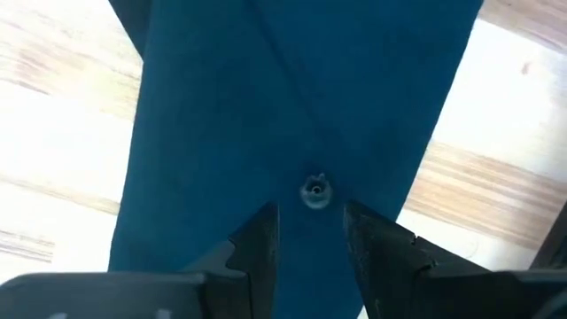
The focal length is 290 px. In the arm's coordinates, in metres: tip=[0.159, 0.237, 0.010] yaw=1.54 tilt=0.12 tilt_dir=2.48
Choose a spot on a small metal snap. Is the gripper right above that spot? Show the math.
Small metal snap: at (314, 191)
Going straight down, the gripper lands at: (304, 190)
Offset right in the picture: about 0.005 m
Offset up in the picture: about -0.001 m
Picture right, in the arm's axes = (cos(yaw), sin(yaw)) = (cos(1.54), sin(1.54)) = (0.031, 1.000)
Picture up, in the arm's axes = (-sin(yaw), cos(yaw)) = (-1.000, 0.031)
Move = offset right * picture right + offset up * picture up = 0.005 * (0.031, 1.000) + (-0.001) * (-1.000, 0.031) = (0.001, 0.005) m
Goal = tip + move = (0.159, 0.237) + (0.001, 0.005) = (0.160, 0.242) m
Distance to move = sqrt(0.001^2 + 0.005^2) = 0.005 m
Lined up (within 0.02 m)? 0.005 < 0.02, so yes
